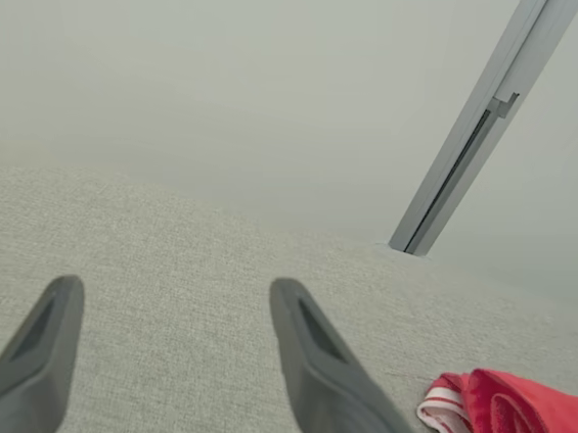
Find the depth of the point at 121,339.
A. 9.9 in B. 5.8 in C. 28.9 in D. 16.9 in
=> A
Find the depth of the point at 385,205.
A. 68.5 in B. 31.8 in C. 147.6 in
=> B
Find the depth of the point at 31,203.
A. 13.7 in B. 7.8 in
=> A
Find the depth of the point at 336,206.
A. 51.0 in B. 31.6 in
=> B
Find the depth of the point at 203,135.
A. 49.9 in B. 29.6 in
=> B
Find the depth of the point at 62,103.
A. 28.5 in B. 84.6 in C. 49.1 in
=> A
